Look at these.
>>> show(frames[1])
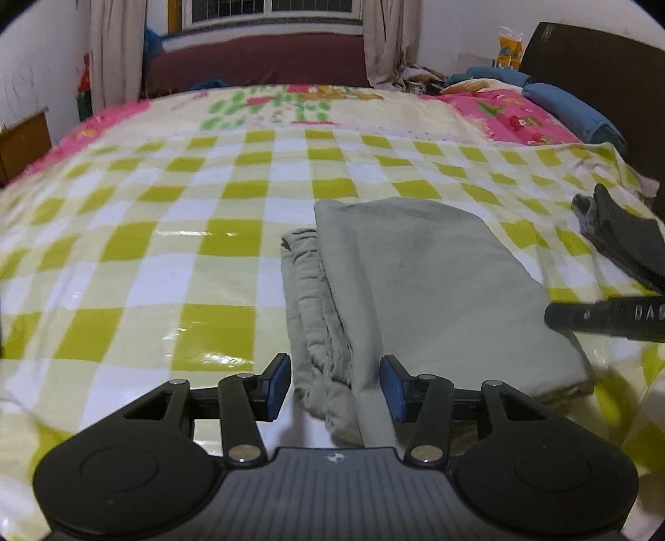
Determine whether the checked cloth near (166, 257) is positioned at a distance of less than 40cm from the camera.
Yes
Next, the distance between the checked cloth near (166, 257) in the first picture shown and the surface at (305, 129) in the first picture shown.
Around 42cm
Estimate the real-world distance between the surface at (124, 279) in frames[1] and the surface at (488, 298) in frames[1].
Around 28cm
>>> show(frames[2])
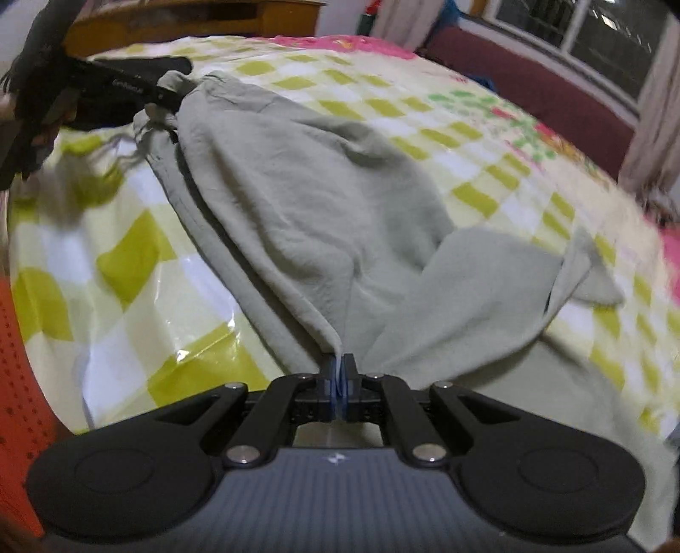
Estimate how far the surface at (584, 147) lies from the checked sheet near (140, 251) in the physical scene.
Around 217cm
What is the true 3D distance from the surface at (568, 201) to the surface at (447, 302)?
Around 49cm
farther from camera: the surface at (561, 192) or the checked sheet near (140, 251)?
The surface at (561, 192)
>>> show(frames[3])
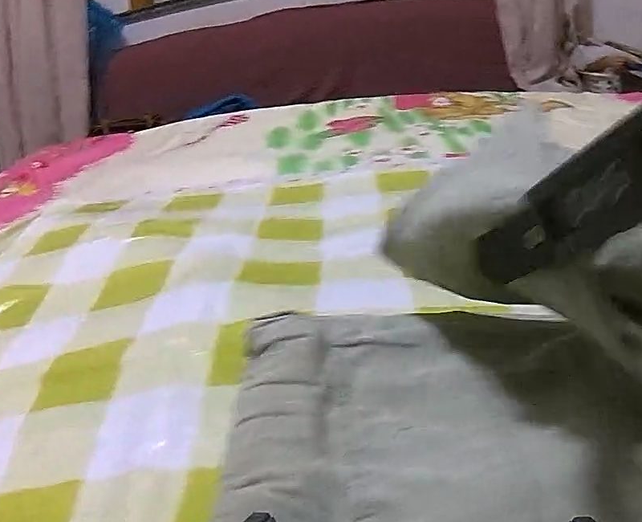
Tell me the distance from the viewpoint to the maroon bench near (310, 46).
Around 216cm
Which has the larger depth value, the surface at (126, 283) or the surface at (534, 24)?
The surface at (534, 24)
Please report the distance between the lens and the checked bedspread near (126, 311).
Around 38cm
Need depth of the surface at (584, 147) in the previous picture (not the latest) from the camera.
Around 134cm
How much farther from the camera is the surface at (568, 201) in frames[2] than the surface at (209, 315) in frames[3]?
11cm
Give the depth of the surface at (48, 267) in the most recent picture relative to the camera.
Around 48cm
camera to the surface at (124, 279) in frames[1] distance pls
Around 22cm
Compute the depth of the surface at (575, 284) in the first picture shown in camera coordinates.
Around 27cm
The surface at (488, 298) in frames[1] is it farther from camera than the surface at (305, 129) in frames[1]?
No
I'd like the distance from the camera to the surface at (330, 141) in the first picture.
Around 50cm
